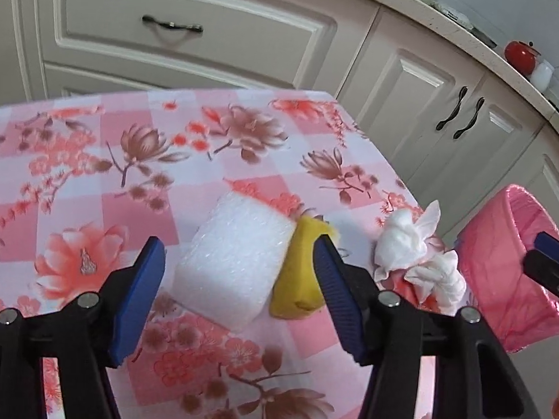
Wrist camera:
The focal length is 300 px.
Query: Exceeds 90 millimeters in width: the white foam block? (Y/N)
Result: N.
Query: How far from the camera would you say the white foam block is? Roughly is fine.
Result: 152 millimeters.
Query: Which one is closer to the lens, the yellow sponge or the pink floral cloth, in this image?
Result: The yellow sponge.
